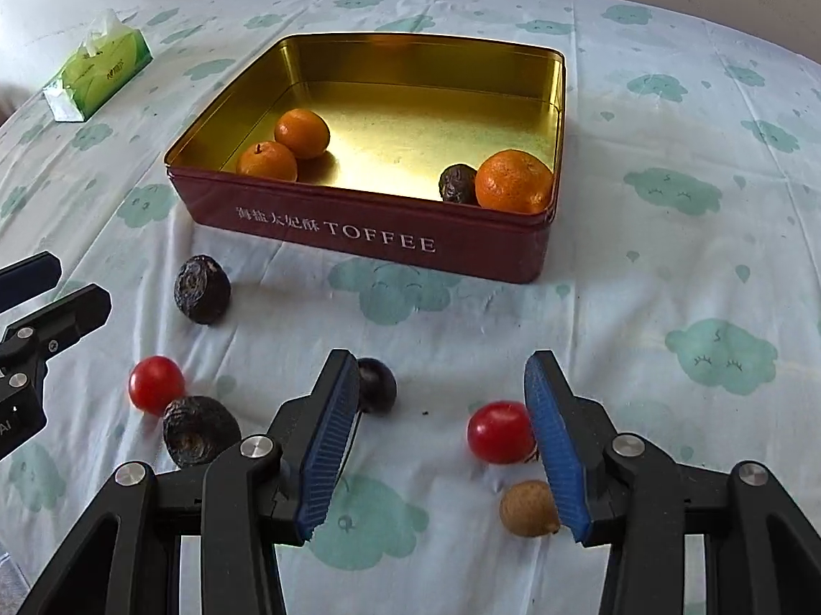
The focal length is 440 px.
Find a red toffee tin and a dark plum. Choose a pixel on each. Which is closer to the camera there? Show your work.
Red toffee tin: at (372, 239), depth ≈ 23.1 cm
Dark plum: at (377, 386), depth ≈ 17.9 cm
Depths: 17.9 < 23.1
Answer: dark plum
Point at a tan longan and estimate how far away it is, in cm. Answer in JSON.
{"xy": [530, 509], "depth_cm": 14.4}
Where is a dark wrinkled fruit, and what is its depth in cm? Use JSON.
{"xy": [458, 183], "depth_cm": 23.7}
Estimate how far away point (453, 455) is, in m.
0.18
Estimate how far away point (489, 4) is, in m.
0.47
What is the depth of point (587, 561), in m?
0.14
